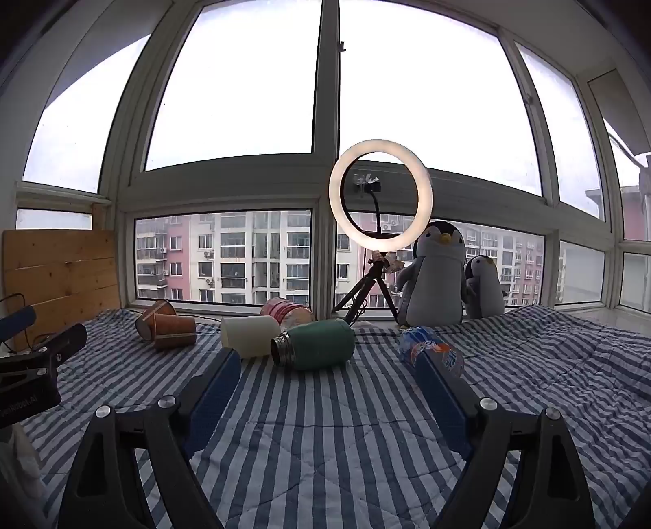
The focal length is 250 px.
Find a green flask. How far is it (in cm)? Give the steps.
Location: (320, 344)
Edge pixels: (309, 323), (317, 368)
Size in pixels = √((317 − 309)² + (368 − 323)²) = 46 px
Physical size ≈ 7.3 cm
Depth = focal length × physical size / size in pixels = 250 × 7.3 / 46 = 39.7 cm
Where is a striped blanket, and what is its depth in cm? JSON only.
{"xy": [346, 445], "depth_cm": 21.6}
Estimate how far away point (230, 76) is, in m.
0.593
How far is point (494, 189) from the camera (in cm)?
65.2
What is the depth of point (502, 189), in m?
0.657
